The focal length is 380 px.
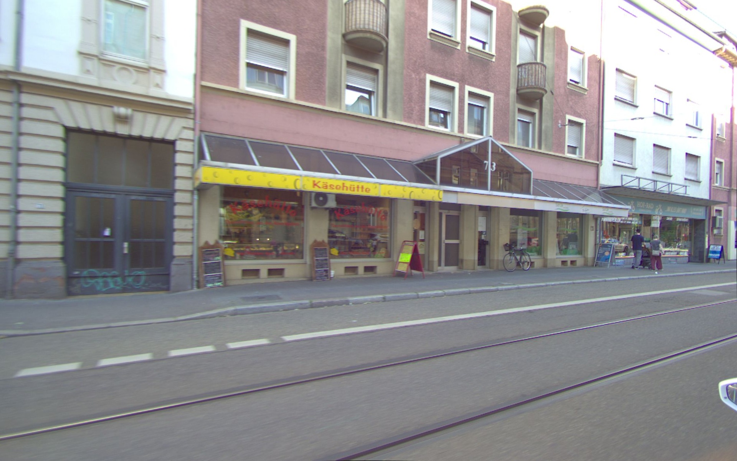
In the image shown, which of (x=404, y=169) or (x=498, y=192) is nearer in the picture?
(x=404, y=169)

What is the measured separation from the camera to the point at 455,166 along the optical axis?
1396 cm

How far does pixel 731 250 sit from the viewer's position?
30041 mm

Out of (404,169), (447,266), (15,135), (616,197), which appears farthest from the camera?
(616,197)

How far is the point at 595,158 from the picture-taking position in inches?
727

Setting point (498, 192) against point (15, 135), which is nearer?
point (15, 135)

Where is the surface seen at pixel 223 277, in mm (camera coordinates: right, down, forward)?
(-3777, 1088, 9688)

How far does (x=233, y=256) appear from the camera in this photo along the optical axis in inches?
414

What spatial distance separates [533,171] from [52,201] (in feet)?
52.6

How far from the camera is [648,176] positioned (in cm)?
2124

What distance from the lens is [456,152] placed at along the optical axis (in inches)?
550

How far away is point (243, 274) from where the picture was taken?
1045cm

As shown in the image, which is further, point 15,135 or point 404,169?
point 404,169

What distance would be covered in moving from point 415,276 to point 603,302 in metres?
5.14

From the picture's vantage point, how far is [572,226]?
18176 mm

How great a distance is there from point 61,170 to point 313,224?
232 inches

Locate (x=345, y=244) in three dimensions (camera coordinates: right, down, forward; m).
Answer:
(-0.99, 0.40, 14.28)

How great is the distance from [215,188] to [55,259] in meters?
3.62

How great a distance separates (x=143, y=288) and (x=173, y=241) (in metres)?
1.26

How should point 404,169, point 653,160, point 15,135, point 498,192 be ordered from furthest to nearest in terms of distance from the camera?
point 653,160, point 498,192, point 404,169, point 15,135

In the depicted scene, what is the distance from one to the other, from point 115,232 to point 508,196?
11725 mm

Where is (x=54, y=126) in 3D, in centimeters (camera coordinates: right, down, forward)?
(-669, -216, 799)

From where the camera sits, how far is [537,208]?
677 inches
